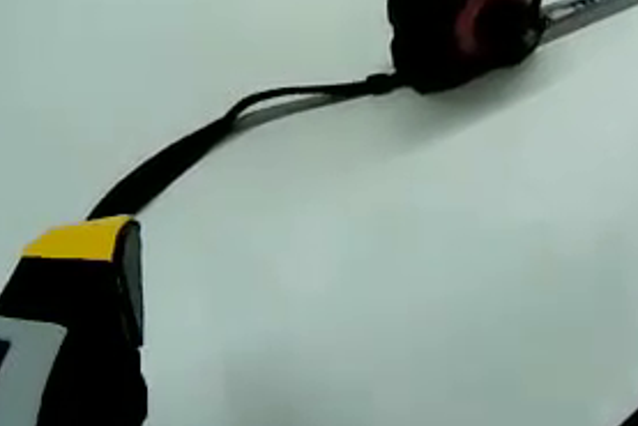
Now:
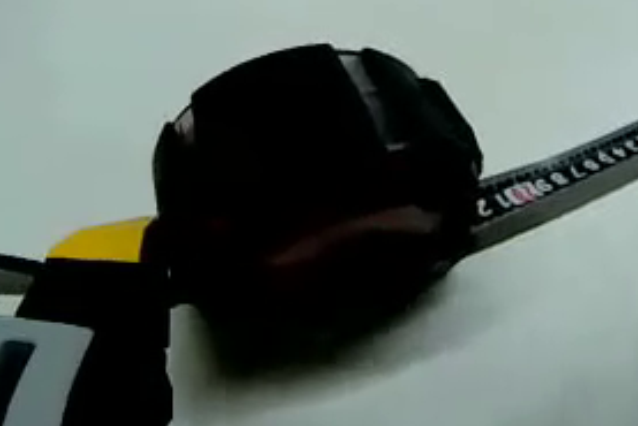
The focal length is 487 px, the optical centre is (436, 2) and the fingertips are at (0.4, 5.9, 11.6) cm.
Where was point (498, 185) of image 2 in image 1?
[547, 9]
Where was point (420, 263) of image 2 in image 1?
[523, 26]
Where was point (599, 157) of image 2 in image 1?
out of view
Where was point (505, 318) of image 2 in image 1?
[574, 72]
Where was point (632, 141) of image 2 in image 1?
out of view
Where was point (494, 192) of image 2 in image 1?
[545, 12]
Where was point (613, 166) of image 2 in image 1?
[612, 0]
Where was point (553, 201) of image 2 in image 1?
[581, 16]
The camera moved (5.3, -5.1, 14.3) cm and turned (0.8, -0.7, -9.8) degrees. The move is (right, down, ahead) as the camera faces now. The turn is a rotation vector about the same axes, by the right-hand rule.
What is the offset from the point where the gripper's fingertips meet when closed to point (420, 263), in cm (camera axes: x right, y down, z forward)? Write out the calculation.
Match in image 1: (523, 26)
Lens distortion: too large to triangulate
Estimated depth ≈ 12.7 cm
Right of the camera ≈ -0.5 cm
Down from the camera ≈ 7.6 cm
Offset = (right, down, depth) − fingertips = (-0.5, 7.6, 12.7) − (0.4, 5.9, 11.6) = (-0.9, 1.7, 1.1) cm
If I closed now, would that point be between the fingertips? maybe
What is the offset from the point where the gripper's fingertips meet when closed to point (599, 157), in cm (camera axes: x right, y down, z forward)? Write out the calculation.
Match in image 1: out of view, so can't triangulate
Estimated depth ≈ 20.8 cm
Right of the camera ≈ 7.6 cm
Down from the camera ≈ 7.2 cm
Offset = (right, down, depth) − fingertips = (7.6, 7.2, 20.8) − (0.4, 5.9, 11.6) = (7.2, 1.3, 9.2) cm
If I closed now, would that point be between the fingertips? no
